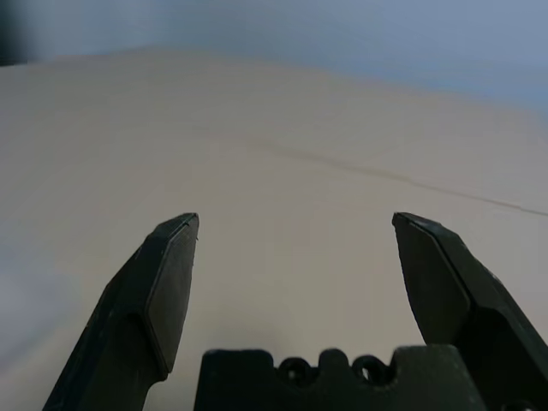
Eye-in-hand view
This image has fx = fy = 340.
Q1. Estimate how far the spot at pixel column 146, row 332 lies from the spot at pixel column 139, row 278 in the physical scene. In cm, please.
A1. About 1.4 cm

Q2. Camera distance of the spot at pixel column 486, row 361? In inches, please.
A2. About 3.0 in

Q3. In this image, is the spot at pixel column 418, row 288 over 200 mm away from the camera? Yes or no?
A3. No

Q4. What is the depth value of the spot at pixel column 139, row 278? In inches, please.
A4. About 3.4 in

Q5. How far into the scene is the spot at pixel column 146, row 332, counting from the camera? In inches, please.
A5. About 3.2 in

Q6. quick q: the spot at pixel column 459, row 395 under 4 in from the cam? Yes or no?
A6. Yes

